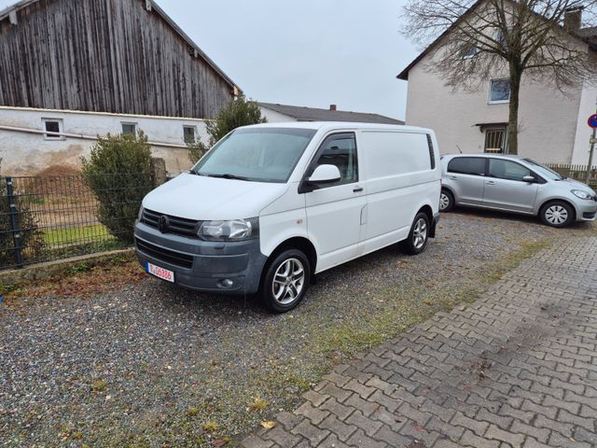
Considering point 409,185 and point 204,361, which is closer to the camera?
point 204,361

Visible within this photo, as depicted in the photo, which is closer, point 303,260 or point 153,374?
point 153,374

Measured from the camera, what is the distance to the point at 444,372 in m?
3.38

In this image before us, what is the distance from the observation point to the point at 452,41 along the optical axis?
1723 cm

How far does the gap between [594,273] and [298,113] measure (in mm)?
27196

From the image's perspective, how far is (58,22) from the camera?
14.2m

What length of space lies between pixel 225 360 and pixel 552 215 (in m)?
9.72

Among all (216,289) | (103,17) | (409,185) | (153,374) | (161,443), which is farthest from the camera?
(103,17)

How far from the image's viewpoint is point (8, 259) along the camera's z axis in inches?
197

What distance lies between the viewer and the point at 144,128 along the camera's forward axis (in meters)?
16.8

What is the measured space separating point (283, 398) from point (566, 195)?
9.72 metres

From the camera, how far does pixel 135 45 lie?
53.0 ft

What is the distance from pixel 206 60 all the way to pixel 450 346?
17.8m

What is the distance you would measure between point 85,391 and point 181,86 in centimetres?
1689

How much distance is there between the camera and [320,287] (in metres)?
5.22

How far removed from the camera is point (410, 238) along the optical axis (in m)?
6.64

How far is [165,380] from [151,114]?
15.9 metres

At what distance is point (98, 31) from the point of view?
49.6ft

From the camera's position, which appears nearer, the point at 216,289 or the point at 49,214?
the point at 216,289

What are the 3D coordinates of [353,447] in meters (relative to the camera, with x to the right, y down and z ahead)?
(0.35, 1.43, 2.52)

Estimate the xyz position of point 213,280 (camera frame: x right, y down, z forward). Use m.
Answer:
(-0.84, 0.56, 3.87)

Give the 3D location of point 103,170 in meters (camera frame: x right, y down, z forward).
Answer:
(-3.00, -0.82, 6.04)

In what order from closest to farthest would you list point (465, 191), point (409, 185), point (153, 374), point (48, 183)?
point (153, 374), point (48, 183), point (409, 185), point (465, 191)
